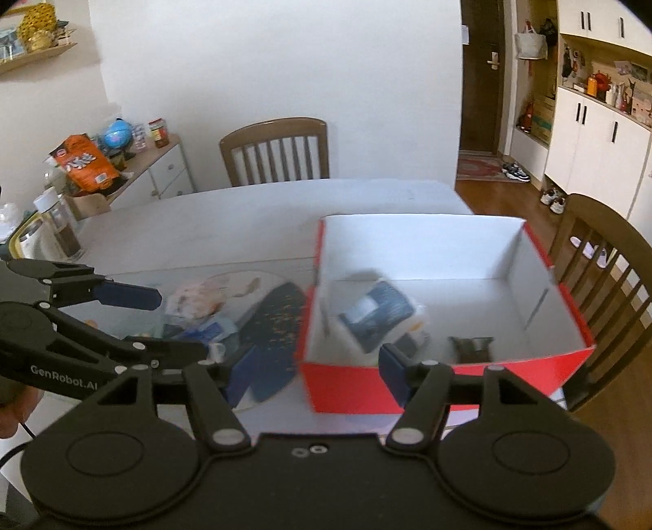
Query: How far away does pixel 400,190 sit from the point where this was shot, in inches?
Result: 24.9
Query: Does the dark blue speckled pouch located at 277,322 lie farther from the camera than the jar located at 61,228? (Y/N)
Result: N
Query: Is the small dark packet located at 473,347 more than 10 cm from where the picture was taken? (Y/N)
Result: Y
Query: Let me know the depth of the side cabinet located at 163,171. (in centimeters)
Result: 111.1
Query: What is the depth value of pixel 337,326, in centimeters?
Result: 30.3
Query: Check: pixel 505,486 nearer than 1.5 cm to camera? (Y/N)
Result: N
